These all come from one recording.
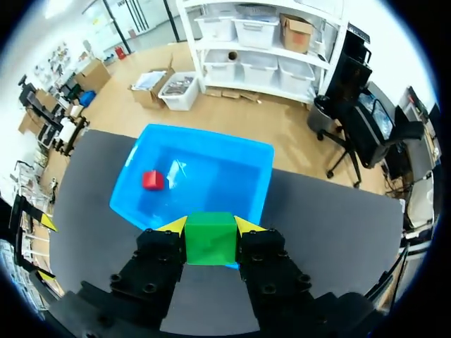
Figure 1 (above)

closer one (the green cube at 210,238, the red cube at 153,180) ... green cube
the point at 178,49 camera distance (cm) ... 200.7
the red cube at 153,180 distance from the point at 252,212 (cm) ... 17.5
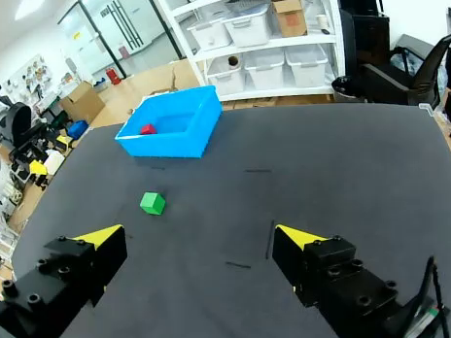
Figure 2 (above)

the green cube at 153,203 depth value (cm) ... 33.8
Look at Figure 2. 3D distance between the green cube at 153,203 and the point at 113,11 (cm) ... 419.9
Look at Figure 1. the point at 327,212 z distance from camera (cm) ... 20.7
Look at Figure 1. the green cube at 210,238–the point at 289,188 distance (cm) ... 19.9
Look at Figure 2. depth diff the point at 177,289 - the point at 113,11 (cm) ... -229.7
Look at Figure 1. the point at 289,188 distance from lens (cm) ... 23.8
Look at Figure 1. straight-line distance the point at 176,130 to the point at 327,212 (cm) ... 30.6
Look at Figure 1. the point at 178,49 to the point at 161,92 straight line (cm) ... 157.2
